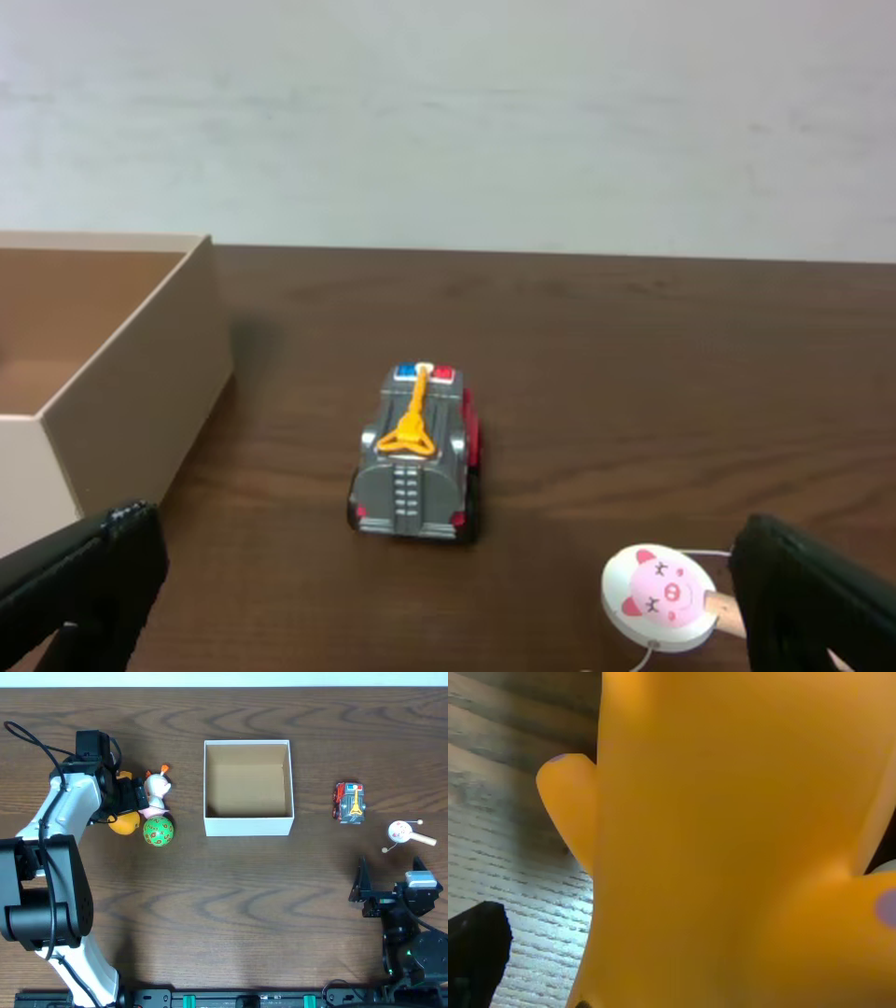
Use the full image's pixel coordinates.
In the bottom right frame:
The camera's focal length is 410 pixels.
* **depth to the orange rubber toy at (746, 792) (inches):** 3
